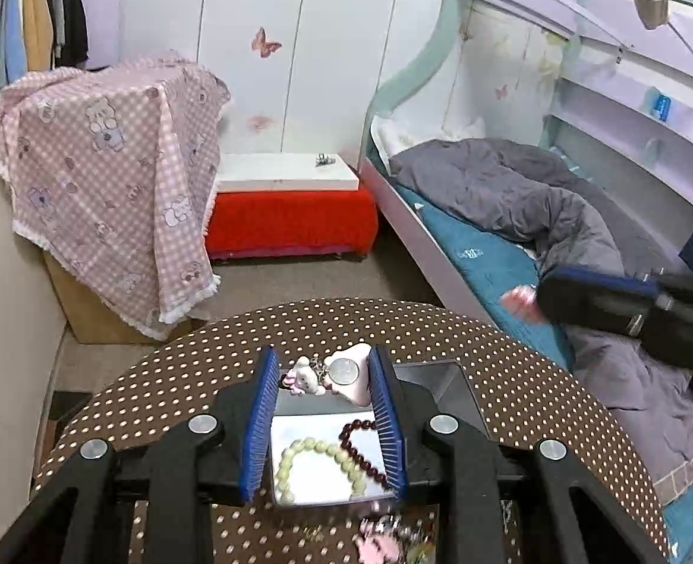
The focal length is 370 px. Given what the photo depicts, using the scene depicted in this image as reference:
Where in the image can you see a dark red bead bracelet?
(359,441)

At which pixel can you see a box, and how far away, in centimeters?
(312, 404), 27.2 centimeters

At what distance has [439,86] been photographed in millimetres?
1532

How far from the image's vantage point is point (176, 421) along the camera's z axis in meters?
0.25

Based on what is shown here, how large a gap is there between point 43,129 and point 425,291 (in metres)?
1.49

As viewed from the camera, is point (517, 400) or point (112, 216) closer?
point (517, 400)

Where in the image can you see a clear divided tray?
[432, 382]

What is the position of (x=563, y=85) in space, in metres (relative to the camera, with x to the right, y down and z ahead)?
(1.282, -1.107, 1.628)

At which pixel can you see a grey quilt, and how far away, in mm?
(517, 206), 1109 mm

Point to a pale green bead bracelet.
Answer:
[315, 461]

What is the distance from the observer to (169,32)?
105.9 cm

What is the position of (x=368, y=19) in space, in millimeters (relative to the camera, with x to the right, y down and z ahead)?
(109, -1098, 1259)

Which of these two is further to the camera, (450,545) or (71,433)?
(71,433)

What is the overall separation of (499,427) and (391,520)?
0.450ft

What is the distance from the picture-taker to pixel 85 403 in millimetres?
879

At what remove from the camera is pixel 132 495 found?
6.0 centimetres

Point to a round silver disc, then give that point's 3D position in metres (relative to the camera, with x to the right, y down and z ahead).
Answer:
(342, 375), at (-0.001, 0.032, 0.124)

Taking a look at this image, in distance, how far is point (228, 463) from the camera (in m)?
0.07

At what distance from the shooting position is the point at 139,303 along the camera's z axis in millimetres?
911

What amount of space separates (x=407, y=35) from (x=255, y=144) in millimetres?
847

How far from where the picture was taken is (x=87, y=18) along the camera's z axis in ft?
2.69

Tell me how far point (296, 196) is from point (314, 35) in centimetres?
69.5

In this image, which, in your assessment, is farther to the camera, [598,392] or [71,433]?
[598,392]
